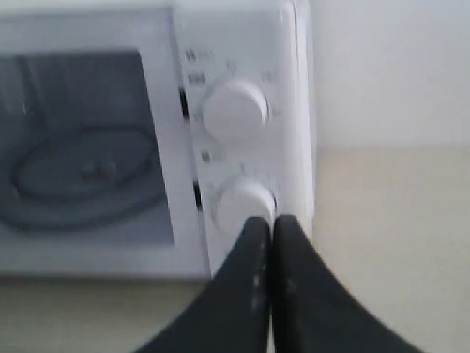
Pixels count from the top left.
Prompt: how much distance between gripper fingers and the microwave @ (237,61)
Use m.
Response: Approximately 0.220 metres

